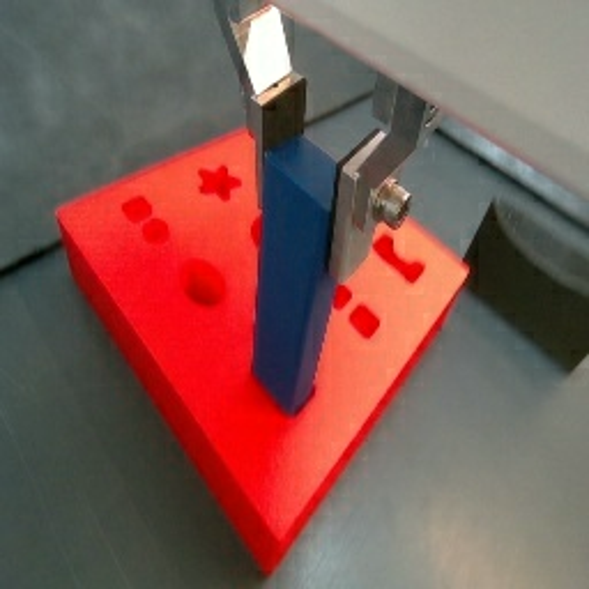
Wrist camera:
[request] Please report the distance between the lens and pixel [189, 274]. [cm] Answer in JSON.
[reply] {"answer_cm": 25.6}
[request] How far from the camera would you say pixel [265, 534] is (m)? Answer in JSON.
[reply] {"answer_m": 0.179}
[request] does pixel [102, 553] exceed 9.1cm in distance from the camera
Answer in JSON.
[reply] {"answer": true}
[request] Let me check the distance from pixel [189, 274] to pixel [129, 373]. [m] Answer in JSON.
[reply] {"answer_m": 0.068}
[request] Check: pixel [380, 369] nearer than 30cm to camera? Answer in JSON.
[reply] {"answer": true}
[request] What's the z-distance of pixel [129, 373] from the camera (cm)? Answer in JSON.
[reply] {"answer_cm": 25.5}
